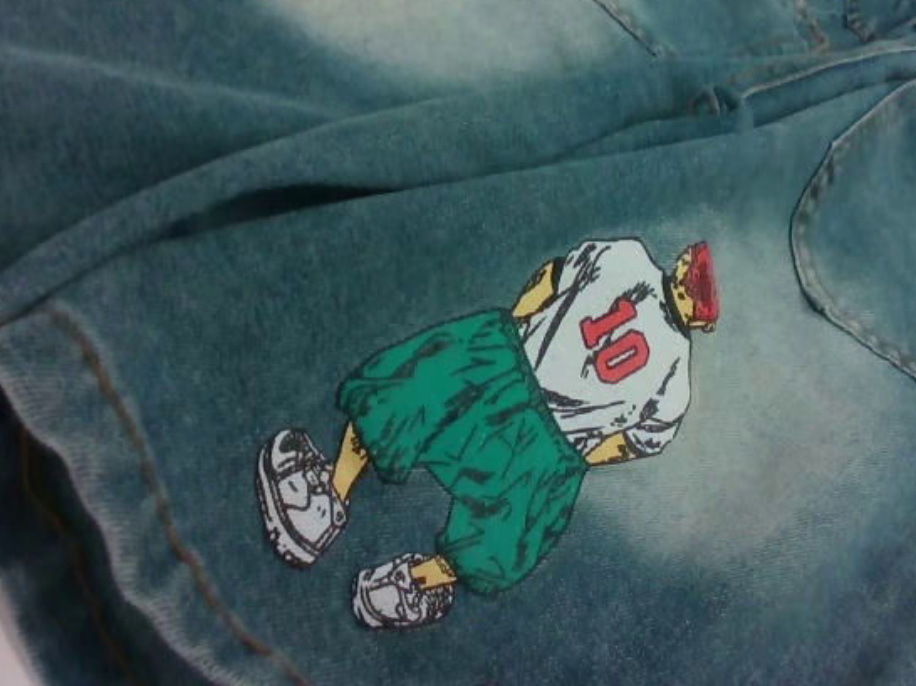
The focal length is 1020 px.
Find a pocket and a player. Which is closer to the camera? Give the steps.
Pocket: pixel (913, 259), depth: about 38.4 cm
Player: pixel (510, 435), depth: about 24.3 cm
Compare the depths: 24.3 < 38.4
Answer: player
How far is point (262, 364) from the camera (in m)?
0.207
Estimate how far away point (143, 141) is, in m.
0.230
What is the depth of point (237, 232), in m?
0.208
